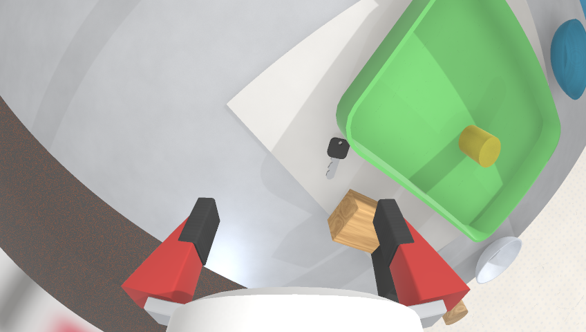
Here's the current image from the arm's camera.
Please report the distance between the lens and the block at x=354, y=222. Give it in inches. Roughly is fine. 9 inches
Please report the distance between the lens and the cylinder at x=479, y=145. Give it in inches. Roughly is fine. 8 inches
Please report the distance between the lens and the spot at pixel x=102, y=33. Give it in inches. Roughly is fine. 6 inches
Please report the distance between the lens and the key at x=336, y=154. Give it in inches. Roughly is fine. 9 inches
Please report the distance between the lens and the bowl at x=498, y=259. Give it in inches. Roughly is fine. 13 inches
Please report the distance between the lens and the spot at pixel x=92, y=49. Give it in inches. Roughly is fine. 7 inches
